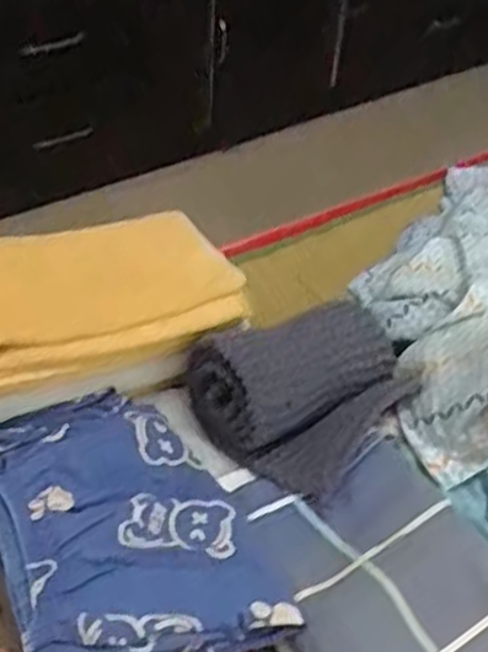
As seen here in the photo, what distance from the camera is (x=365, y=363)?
2.664 feet

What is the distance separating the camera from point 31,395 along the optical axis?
71.0 centimetres

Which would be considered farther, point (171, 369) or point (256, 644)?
point (171, 369)

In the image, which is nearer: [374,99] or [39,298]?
[39,298]

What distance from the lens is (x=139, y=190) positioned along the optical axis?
2.174 m

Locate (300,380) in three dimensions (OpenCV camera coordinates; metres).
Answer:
(0.053, 0.052, 0.786)

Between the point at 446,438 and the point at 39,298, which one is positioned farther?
the point at 446,438

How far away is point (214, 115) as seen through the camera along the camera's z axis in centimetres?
208.7

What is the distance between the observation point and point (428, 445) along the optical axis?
77.6 centimetres

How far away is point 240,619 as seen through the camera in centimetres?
61.5

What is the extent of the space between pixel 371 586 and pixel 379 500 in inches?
3.36

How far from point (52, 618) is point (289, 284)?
25.01 inches

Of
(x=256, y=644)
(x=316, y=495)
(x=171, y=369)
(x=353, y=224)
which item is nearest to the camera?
(x=256, y=644)

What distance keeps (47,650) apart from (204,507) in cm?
18.3

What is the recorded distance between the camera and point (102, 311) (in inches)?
28.54

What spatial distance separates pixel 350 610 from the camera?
648 mm

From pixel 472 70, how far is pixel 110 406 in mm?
2148

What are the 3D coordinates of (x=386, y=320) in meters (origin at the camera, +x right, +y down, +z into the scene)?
(0.147, -0.005, 0.872)

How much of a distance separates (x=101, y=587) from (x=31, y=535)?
8.3 cm

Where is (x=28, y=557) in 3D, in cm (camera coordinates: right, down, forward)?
(-17.2, 18.5, 63.8)

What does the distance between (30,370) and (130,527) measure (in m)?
0.156

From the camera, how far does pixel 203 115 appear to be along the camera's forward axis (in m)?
1.991

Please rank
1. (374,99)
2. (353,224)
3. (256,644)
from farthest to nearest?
(374,99)
(353,224)
(256,644)
